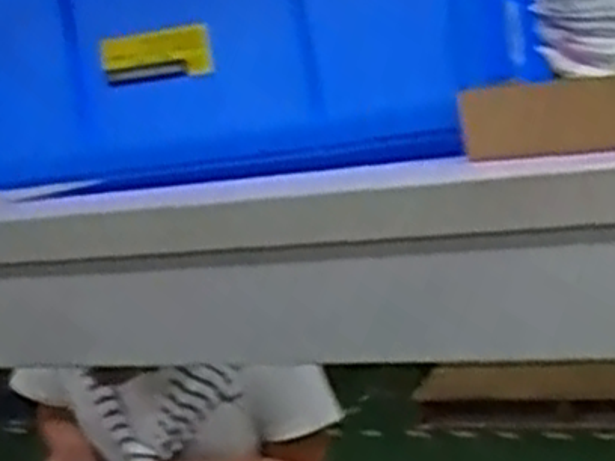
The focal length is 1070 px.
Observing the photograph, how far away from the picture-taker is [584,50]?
41.7 cm

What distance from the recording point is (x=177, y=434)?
55.35 inches

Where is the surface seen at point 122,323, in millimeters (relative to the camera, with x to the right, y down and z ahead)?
(-228, 114, 1315)

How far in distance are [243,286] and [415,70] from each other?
1.056 m

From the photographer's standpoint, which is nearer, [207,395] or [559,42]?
[559,42]

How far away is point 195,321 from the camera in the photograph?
4.715 ft

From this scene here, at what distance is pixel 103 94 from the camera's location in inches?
18.25

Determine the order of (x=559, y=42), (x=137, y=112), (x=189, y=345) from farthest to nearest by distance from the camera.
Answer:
(x=189, y=345) > (x=137, y=112) > (x=559, y=42)

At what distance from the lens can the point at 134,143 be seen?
0.470 metres

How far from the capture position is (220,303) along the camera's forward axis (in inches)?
57.47

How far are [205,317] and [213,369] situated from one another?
0.309 feet

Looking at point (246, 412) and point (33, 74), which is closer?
point (33, 74)

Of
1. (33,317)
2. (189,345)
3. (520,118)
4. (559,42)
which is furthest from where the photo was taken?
(189,345)

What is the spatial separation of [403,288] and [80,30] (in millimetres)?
1277

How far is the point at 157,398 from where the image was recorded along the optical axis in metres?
1.403

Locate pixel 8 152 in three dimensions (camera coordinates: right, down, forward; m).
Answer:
(-0.133, -0.035, 0.472)

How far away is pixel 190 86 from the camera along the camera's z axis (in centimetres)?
45.0

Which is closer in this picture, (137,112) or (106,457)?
(137,112)

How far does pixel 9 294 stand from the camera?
1021 millimetres

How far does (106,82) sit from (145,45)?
0.096 feet

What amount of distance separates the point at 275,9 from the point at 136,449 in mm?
1092

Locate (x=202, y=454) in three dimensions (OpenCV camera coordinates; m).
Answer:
(-0.137, 0.293, 1.403)

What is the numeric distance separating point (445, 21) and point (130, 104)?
14.0cm
